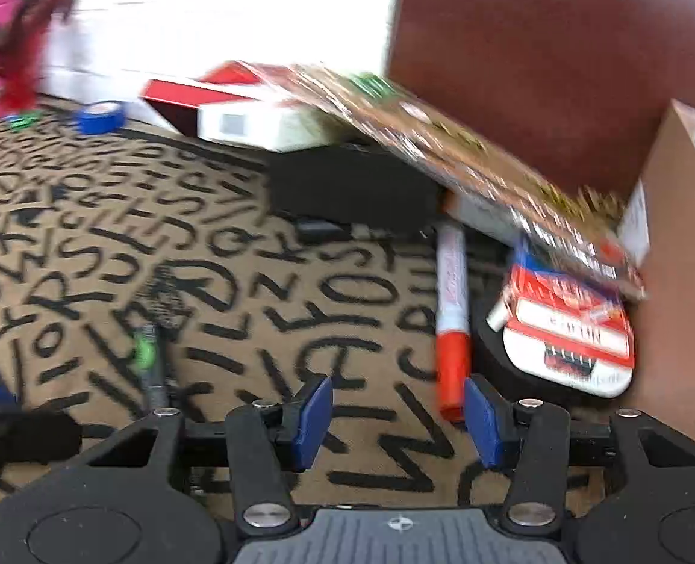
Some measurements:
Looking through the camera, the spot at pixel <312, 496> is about 16.0 cm away.
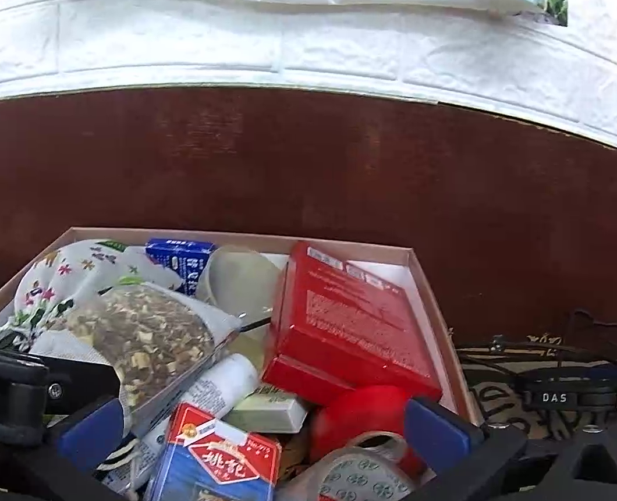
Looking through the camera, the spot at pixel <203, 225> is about 36.6 cm away.
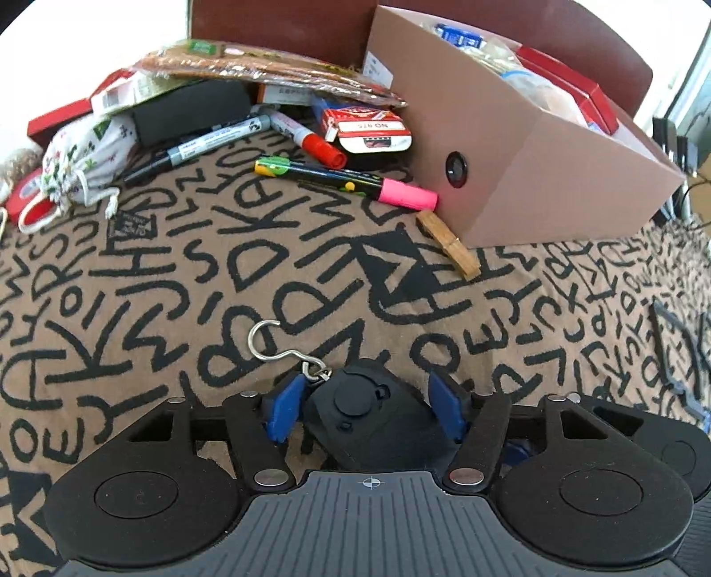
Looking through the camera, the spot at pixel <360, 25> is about 27.5 cm away.
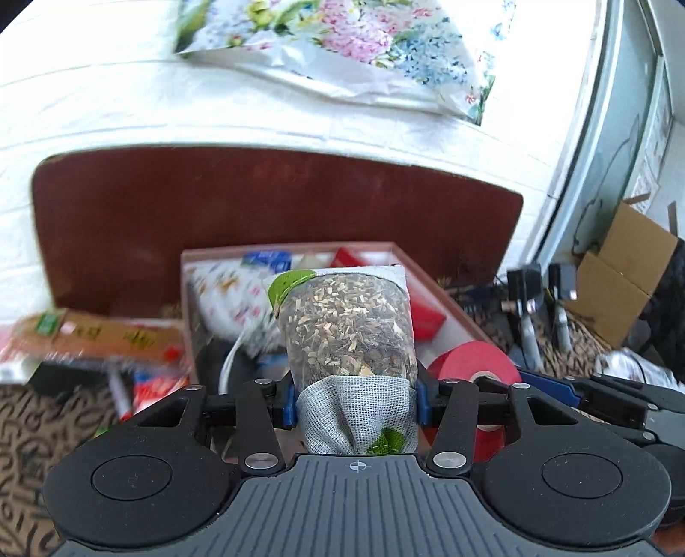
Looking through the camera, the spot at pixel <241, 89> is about 29.2 cm away.
